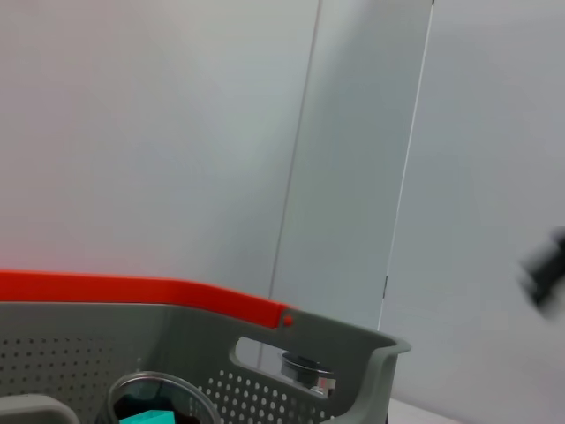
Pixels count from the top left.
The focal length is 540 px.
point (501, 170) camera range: 36.0 inches
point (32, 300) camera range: 16.5 inches
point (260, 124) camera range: 24.9 inches
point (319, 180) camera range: 29.7 inches
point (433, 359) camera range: 37.3 inches
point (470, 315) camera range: 36.1 inches
